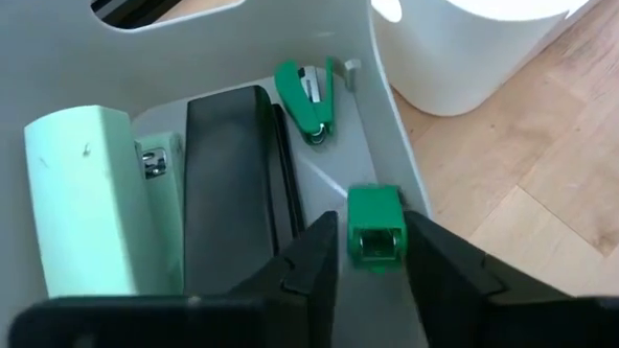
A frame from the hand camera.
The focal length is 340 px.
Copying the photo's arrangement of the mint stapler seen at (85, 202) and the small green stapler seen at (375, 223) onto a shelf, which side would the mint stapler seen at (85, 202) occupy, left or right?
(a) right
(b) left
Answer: b
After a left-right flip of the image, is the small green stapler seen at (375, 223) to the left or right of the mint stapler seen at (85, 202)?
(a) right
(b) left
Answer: b
